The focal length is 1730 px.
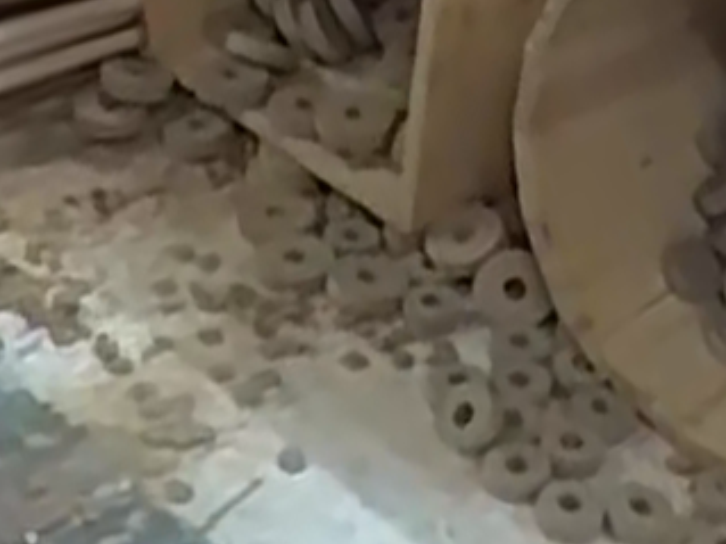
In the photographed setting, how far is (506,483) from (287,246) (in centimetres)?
16.4

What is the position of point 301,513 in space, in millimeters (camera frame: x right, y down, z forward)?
(-22, 87, 639)

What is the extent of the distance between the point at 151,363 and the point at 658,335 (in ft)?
0.667

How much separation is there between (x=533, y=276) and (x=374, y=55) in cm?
18.0

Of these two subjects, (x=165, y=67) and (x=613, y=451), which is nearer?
(x=613, y=451)

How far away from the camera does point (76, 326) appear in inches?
28.30

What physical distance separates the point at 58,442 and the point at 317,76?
0.776 ft

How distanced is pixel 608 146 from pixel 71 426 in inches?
9.38

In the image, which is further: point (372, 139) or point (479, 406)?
point (372, 139)

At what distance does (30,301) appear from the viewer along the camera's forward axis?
73.3 centimetres

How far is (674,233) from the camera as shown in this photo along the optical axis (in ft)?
2.357

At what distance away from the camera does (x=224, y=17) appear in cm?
85.4

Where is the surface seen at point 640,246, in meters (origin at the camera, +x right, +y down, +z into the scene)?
(0.115, -0.010, 0.710)

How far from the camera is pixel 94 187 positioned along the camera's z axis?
79.3 centimetres

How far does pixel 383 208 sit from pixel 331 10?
141 mm

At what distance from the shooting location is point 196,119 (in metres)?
0.826

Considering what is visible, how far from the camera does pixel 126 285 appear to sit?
74.8 cm

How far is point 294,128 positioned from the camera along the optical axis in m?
0.800

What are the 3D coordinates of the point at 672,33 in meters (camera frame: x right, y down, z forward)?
(0.125, -0.096, 0.687)

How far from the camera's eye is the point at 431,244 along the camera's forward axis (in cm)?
73.8

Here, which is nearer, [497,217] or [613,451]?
[613,451]
